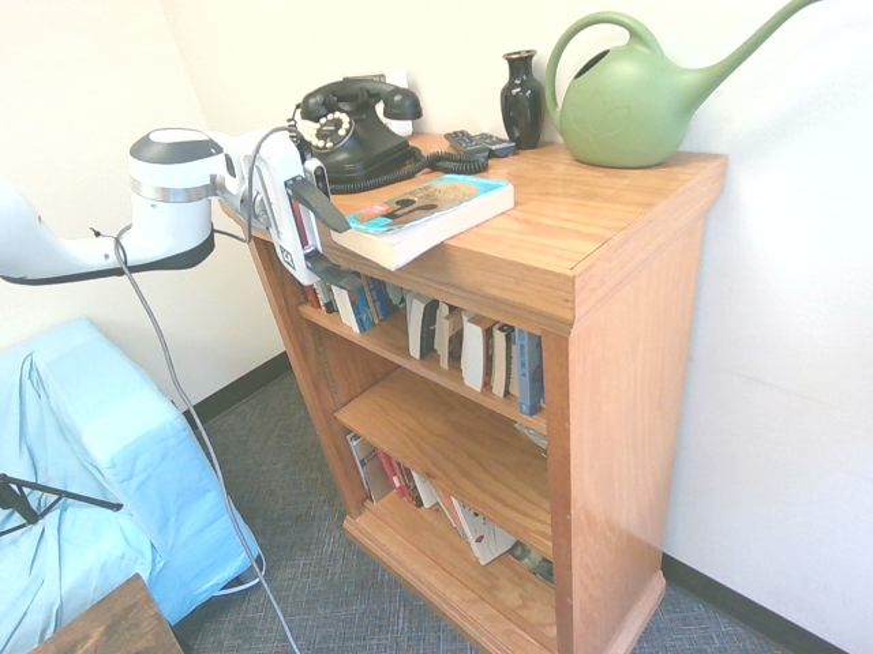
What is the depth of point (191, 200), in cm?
68.0
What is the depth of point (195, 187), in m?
0.676
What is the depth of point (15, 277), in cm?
56.6
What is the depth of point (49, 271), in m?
0.583
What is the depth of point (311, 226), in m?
0.679
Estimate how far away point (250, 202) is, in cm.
68.0
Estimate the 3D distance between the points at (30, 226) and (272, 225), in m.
0.254
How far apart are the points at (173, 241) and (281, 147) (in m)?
0.216
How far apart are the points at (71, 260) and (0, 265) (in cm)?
7.2
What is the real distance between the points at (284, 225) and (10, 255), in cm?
27.4
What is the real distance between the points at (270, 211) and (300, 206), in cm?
9.2
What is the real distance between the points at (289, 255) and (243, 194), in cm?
9.4
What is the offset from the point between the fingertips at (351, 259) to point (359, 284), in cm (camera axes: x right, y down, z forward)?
0.5, 2.5, 3.2
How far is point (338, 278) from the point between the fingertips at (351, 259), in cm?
4.7
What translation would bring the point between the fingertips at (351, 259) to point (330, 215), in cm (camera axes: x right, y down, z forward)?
-1.8, -4.4, -2.8
